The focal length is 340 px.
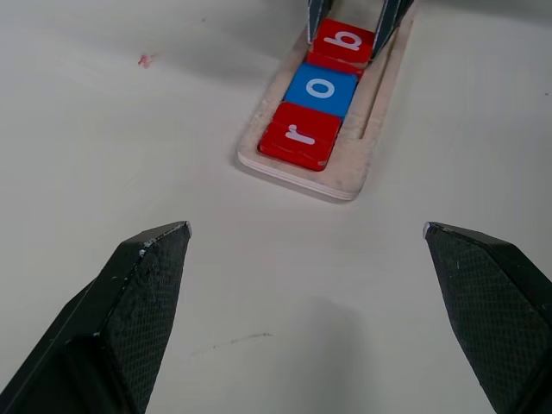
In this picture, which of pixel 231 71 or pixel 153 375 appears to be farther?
pixel 231 71

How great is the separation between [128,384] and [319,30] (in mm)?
184

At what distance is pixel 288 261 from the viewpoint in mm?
133

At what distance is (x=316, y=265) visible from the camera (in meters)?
0.13

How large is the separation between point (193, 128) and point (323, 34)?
0.290 ft

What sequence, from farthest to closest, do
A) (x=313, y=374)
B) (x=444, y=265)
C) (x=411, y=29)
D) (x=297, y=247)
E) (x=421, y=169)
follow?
(x=411, y=29), (x=421, y=169), (x=297, y=247), (x=313, y=374), (x=444, y=265)

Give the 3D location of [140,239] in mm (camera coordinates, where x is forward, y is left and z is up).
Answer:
(78, 31, -7)

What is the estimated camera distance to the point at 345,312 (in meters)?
0.13

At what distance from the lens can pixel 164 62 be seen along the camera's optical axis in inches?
6.88

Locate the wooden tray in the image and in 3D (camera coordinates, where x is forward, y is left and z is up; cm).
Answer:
(348, 176), at (15.1, -3.2, 1.4)

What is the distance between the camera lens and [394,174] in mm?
157

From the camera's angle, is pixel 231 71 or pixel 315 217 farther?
pixel 231 71

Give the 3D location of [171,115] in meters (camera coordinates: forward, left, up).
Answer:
(0.159, 0.049, 0.043)

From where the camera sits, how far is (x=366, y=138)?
0.531ft

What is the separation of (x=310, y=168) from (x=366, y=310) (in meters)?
0.06

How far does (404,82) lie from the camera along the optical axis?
18.7 centimetres

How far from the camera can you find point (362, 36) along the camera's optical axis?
18.4 cm
